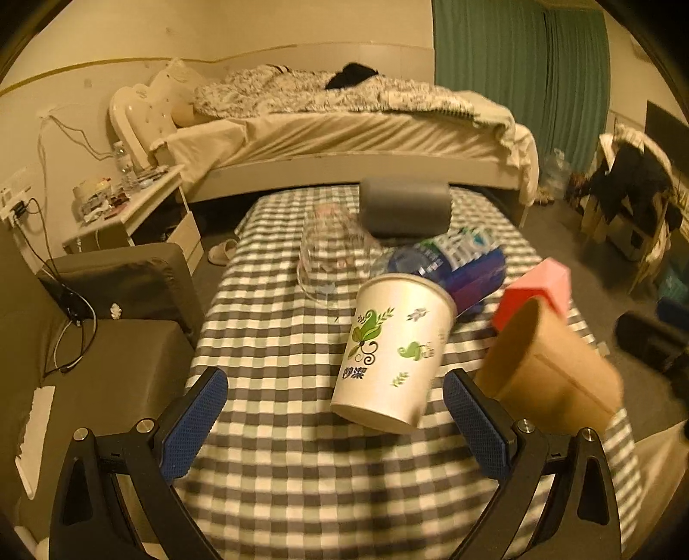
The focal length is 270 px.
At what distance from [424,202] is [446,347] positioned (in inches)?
6.25

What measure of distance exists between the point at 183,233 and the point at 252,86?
114.9cm

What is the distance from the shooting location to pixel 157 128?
937 mm

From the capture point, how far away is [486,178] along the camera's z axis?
1.081m

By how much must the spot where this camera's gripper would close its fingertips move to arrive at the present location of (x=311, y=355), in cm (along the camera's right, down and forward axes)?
(-1.8, 1.1, 6.8)

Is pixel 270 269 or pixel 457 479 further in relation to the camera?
pixel 270 269

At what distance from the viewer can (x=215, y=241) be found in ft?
4.198

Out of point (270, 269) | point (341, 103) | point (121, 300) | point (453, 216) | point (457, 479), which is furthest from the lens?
point (341, 103)

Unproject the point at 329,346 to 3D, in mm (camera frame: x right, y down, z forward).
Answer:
(-5, 40, 205)

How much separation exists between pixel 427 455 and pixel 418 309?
0.309 feet

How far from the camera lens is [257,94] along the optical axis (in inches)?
50.30

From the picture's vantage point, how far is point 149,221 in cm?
91.6

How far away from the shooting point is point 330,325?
22.1cm

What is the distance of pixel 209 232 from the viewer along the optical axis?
132.7 centimetres

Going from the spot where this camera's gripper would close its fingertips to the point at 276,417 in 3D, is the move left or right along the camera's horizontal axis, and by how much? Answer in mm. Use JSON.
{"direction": "left", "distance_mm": 39}

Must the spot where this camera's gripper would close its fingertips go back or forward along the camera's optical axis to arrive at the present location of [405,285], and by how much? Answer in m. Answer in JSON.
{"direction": "forward", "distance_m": 0.026}

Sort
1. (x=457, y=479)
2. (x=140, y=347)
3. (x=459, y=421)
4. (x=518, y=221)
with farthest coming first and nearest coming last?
(x=518, y=221), (x=140, y=347), (x=457, y=479), (x=459, y=421)

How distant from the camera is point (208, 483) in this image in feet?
0.400

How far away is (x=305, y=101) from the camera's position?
1.056m

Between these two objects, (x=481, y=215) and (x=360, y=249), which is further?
(x=481, y=215)

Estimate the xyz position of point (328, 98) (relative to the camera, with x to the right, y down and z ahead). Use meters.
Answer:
(-0.031, -0.959, 1.040)

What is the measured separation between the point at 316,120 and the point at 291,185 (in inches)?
12.15

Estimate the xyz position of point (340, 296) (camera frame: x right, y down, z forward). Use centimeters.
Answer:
(0.5, 0.2, 24.7)

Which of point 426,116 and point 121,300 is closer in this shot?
point 121,300

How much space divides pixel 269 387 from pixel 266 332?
5.1cm

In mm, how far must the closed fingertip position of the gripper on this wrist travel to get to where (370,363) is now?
18

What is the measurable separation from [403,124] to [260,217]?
0.936 metres
